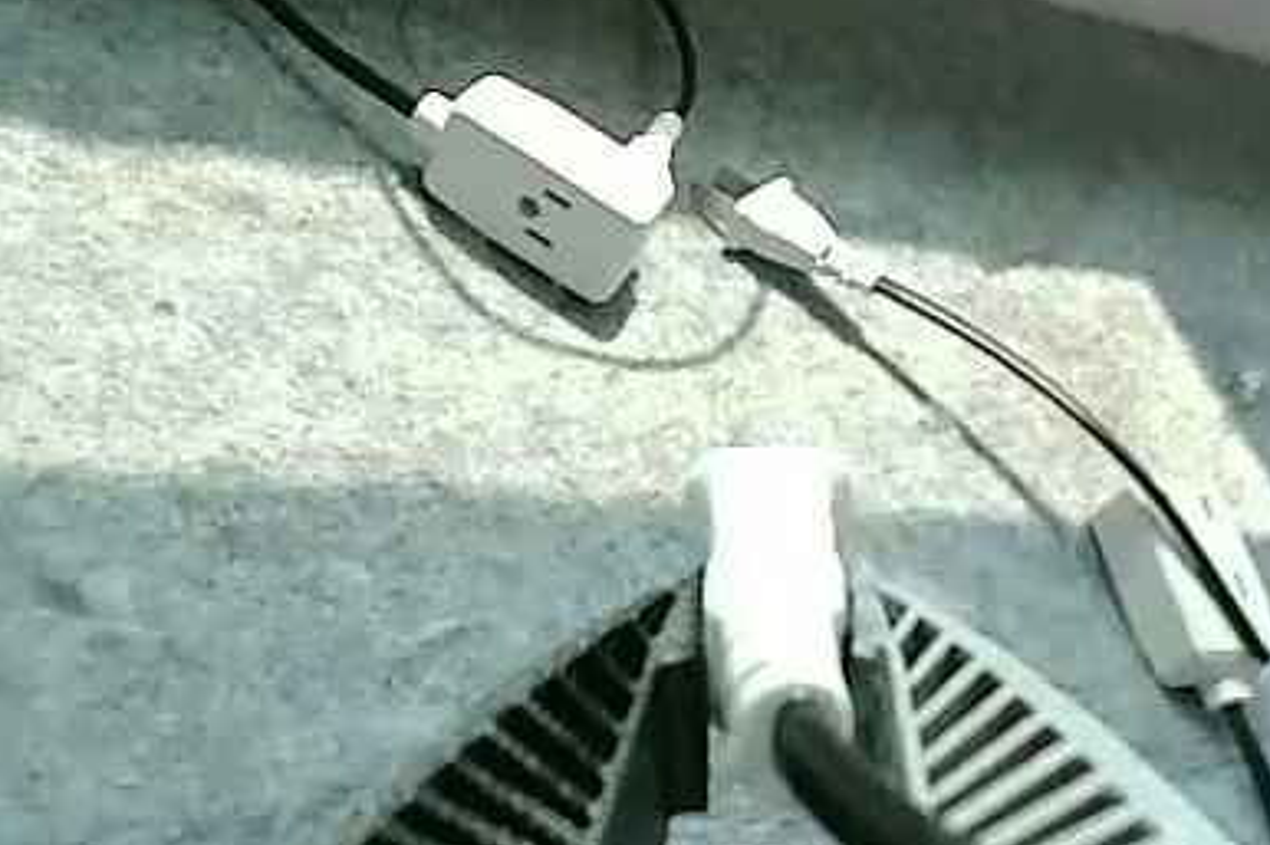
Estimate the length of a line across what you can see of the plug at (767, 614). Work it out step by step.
Real size ≈ 1.2 cm
Opposite edges: (706, 615), (847, 613)
Apparent size = sqrt((847 - 706)^2 + (615 - 613)^2) = 141 px
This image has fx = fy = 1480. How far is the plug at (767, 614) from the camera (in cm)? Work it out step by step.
Distance = focal length * real size / apparent size = 1480 * 1.2 / 141 = 12.6 cm
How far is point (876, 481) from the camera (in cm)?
34.4
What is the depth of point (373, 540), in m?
0.28
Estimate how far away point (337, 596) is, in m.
0.26
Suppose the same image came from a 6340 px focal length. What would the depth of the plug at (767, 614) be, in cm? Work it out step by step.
Distance = focal length * real size / apparent size = 6340 * 1.2 / 141 = 54.0 cm
